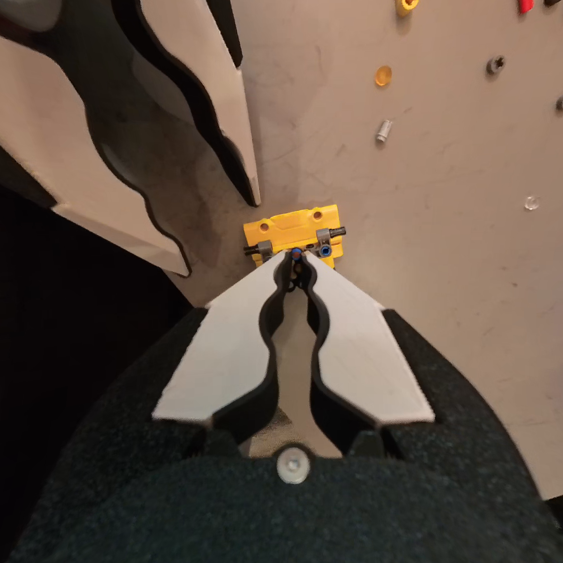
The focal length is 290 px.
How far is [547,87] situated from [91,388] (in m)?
0.300

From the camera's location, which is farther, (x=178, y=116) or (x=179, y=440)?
(x=178, y=116)

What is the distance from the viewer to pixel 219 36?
0.349ft

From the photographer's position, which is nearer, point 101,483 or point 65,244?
point 101,483

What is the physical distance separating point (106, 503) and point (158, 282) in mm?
168

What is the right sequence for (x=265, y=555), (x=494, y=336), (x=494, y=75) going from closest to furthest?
(x=265, y=555)
(x=494, y=75)
(x=494, y=336)

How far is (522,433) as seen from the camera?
9.99 inches

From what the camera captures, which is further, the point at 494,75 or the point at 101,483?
the point at 494,75

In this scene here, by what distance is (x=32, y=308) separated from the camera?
0.484 ft

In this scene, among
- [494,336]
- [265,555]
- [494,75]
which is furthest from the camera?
[494,336]

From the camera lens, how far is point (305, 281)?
0.127 meters

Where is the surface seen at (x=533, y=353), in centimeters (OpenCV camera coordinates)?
(19.9, 5.7, 21.5)

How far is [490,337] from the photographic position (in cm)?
21.0

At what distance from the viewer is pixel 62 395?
16.2 centimetres

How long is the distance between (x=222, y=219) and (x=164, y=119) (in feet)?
0.190

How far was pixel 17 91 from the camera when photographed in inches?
3.08

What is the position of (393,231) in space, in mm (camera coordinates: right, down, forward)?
(72, -31, 178)

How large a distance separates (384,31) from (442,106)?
4.6 cm

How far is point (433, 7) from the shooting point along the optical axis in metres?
0.132

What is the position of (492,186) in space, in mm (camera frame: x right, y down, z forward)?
(127, -56, 164)

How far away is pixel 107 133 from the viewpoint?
16.0cm

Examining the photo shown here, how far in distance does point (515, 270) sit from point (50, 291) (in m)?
0.279

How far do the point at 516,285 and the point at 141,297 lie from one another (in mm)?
257
